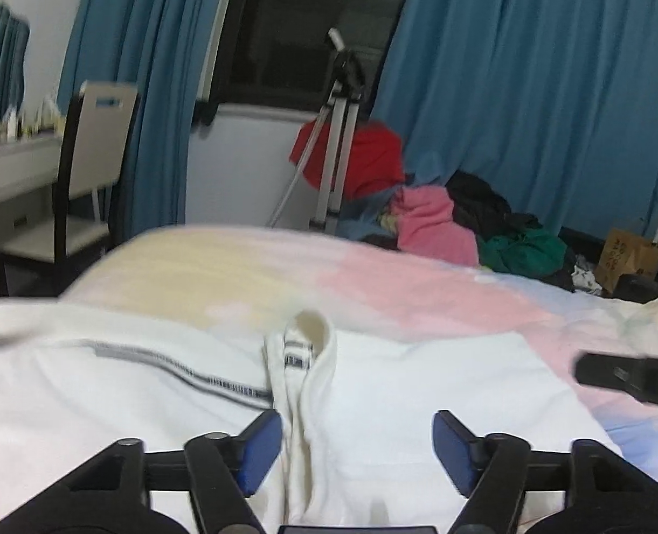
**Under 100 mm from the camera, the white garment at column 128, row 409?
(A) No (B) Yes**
A

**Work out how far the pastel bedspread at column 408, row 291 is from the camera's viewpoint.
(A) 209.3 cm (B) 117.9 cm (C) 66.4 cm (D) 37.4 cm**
C

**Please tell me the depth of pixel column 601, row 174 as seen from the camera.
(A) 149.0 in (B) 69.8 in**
B

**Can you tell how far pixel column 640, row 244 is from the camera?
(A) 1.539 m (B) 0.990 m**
A

